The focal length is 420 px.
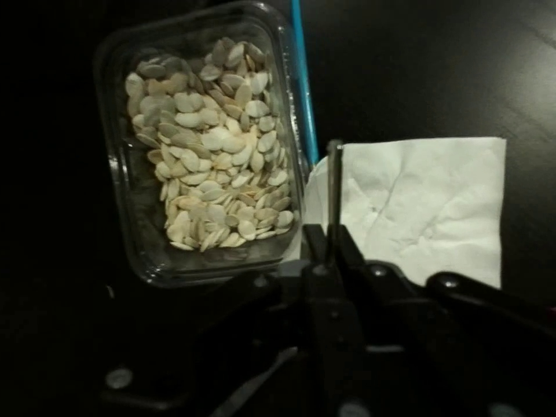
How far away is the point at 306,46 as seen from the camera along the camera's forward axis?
336 mm

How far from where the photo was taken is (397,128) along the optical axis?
0.331 meters

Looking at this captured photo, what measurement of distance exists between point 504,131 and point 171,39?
0.877 feet

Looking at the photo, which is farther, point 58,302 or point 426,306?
point 58,302

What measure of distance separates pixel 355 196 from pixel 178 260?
0.513 ft

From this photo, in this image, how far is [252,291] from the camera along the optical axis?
11.5 cm

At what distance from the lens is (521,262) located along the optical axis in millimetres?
327

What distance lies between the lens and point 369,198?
33.8 centimetres

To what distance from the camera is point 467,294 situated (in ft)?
0.389

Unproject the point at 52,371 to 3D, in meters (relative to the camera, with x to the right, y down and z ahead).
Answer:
(-0.218, 0.158, 0.396)

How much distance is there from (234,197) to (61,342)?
22.6 centimetres

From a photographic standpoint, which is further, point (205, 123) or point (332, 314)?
point (205, 123)

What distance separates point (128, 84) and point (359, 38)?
0.188 m

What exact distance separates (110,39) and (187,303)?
239 mm

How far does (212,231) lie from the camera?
1.127 ft

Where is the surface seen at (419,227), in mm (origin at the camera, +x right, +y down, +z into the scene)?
(106, 14, 331)

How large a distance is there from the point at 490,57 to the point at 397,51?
6.4 centimetres

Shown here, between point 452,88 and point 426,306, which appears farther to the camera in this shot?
point 452,88

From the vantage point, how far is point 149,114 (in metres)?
0.338

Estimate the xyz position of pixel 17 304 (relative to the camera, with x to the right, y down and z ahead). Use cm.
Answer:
(-25.4, 9.4, 39.5)

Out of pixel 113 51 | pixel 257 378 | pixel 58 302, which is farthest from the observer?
pixel 58 302

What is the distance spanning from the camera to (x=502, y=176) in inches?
12.60

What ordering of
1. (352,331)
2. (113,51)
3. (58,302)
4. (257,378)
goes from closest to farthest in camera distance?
(352,331) < (257,378) < (113,51) < (58,302)
